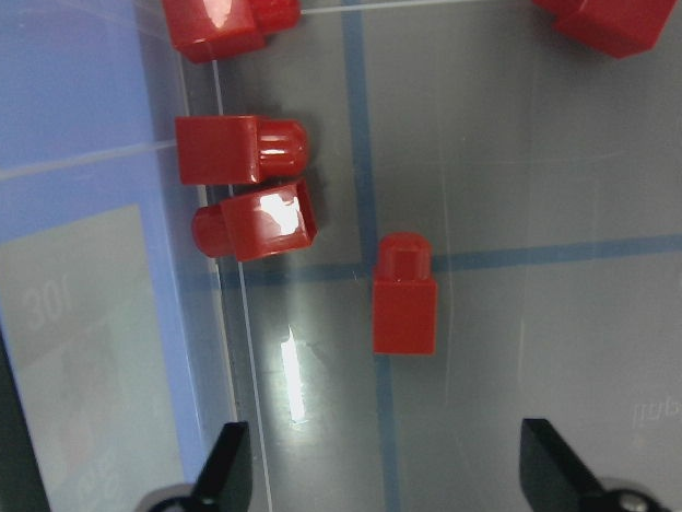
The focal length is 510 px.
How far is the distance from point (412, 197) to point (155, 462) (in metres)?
0.172

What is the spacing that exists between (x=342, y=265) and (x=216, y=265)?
0.222ft

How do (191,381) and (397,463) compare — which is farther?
(397,463)

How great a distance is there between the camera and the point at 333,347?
11.28 inches

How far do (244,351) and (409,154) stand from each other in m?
0.142

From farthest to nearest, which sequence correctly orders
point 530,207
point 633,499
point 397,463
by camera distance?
point 397,463 → point 530,207 → point 633,499

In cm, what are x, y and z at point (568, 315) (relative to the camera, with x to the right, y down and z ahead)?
(12.6, 3.3, 27.9)

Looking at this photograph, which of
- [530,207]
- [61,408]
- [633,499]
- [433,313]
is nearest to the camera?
[633,499]

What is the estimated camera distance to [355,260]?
0.899 feet

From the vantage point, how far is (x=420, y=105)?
254 millimetres

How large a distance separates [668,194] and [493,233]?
0.300 feet

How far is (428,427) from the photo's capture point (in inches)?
11.71

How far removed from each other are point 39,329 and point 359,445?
20.4 centimetres

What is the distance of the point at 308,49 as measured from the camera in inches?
9.78

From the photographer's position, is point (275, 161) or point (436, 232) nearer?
point (275, 161)

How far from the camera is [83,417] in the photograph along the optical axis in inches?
6.50

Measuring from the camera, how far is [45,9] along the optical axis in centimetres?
17.2

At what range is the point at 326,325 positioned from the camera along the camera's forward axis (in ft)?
0.930

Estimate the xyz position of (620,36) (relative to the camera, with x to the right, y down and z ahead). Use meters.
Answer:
(0.122, -0.095, 0.219)

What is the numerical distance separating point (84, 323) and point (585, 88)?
0.246 m

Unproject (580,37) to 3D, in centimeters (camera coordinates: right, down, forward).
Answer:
(11.2, -10.2, 23.5)

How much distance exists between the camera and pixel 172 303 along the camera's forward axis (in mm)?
232

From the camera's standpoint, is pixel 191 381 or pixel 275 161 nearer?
pixel 275 161
